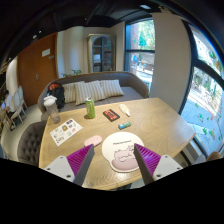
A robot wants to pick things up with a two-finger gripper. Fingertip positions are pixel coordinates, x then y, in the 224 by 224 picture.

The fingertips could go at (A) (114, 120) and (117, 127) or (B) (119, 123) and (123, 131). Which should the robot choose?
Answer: B

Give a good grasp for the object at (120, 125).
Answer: [[122, 122], [127, 129]]

